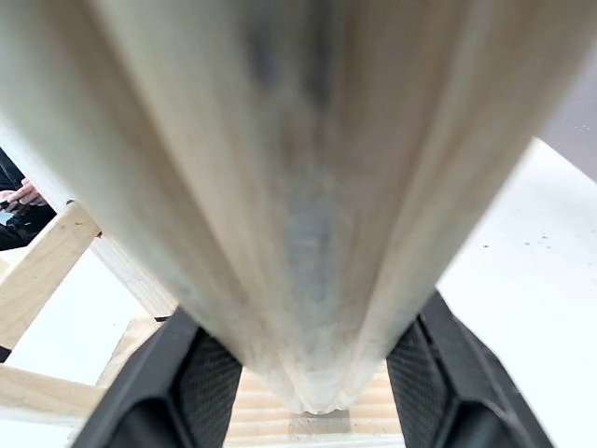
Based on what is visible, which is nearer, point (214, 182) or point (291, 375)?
point (214, 182)

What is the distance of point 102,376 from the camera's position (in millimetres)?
219

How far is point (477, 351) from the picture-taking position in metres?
0.061

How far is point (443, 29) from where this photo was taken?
0.035 m

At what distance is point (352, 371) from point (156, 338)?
0.174 feet

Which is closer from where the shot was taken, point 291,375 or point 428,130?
point 428,130

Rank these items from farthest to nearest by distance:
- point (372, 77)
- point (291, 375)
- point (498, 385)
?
point (291, 375) > point (498, 385) > point (372, 77)

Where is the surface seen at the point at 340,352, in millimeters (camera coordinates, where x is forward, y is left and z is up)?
(72, -8, -27)

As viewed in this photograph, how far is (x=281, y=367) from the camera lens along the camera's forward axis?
0.079 meters

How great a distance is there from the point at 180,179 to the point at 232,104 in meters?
0.015

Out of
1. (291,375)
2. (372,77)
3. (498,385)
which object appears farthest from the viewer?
(291,375)

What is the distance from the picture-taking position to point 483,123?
0.041 metres

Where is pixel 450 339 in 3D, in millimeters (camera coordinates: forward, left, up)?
(62, -31, -20)

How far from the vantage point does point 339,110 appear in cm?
3.8

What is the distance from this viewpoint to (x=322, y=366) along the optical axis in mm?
77

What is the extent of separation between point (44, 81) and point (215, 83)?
0.95 inches

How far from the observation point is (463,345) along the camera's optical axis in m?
0.061

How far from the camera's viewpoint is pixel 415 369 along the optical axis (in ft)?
0.212

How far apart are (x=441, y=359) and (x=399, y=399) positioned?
0.022 m

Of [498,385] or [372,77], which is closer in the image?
[372,77]

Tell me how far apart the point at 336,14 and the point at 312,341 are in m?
0.061

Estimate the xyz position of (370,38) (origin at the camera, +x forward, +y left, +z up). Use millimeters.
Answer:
(34, -8, 25)
